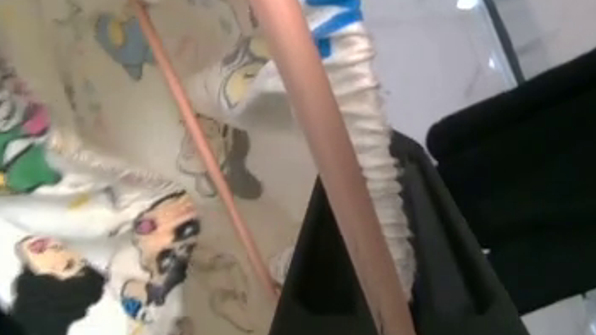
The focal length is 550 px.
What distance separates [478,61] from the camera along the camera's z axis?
157.9cm

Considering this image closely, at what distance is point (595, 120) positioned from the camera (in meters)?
0.54

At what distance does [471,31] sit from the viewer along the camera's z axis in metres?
1.60

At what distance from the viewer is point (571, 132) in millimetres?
549

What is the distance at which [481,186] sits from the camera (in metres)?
0.65

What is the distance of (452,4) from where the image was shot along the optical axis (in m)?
1.61

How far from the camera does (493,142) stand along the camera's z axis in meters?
0.67

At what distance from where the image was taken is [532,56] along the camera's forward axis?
1.56m

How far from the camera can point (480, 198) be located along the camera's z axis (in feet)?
2.12
